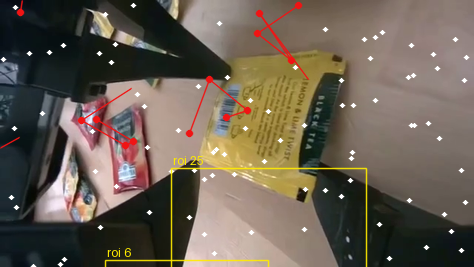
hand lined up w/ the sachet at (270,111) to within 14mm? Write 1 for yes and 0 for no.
0

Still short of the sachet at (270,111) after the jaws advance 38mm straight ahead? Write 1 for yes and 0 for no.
0

